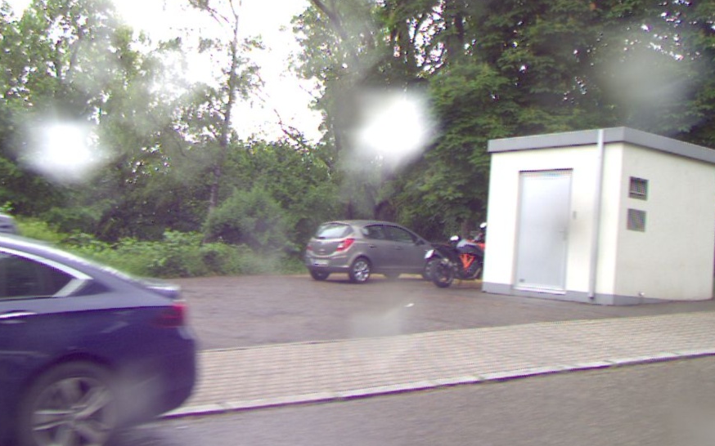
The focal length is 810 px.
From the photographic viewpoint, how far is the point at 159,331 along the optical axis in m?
5.09

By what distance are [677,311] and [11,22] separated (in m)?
42.1

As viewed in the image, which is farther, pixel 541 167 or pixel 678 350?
pixel 541 167

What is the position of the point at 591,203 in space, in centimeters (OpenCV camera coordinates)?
(414, -34, 1540)

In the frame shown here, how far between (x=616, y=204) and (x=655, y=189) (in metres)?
1.16

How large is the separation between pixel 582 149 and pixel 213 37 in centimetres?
1532

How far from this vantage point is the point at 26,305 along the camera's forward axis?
457 centimetres

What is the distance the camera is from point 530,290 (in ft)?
50.8

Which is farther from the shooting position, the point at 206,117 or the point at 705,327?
the point at 206,117

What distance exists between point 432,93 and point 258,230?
658 centimetres

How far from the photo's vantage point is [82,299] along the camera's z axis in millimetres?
4802

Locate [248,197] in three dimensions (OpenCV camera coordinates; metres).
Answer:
(-3.41, -0.77, 24.72)

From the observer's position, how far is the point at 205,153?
92.3 feet

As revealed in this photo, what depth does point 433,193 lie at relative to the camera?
23944 millimetres

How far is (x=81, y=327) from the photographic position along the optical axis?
4.64m

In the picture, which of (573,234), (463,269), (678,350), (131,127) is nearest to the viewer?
(678,350)

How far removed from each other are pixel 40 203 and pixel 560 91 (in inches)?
685

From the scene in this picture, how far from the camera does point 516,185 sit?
1681 centimetres

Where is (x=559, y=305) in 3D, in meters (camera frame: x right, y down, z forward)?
(3.13, 1.24, 13.50)

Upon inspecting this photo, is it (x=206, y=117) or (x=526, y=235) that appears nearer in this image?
(x=526, y=235)

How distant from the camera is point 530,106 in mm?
22027

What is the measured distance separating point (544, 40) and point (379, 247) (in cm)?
1013

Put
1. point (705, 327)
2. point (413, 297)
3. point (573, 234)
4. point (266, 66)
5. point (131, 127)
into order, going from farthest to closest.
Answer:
point (266, 66) → point (131, 127) → point (573, 234) → point (413, 297) → point (705, 327)
